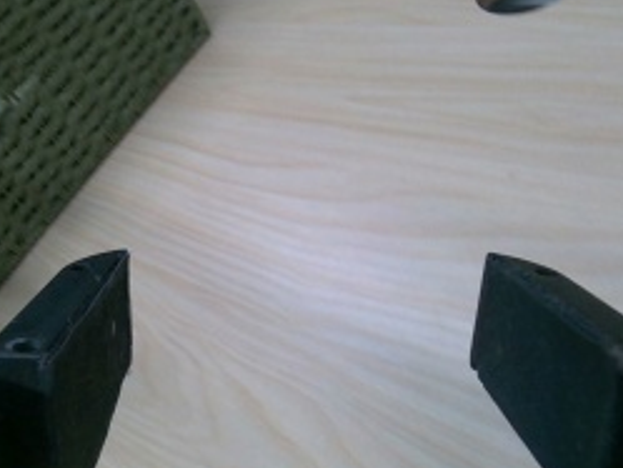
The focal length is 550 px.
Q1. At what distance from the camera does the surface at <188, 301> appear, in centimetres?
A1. approx. 26.4 centimetres

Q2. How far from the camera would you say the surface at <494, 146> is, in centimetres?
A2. approx. 25.6 centimetres

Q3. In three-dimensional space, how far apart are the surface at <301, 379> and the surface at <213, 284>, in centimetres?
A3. approx. 7.1 centimetres

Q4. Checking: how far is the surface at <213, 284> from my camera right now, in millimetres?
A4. approx. 265 millimetres

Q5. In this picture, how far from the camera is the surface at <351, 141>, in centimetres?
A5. approx. 29.0 centimetres

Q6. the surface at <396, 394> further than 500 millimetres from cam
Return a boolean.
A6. false

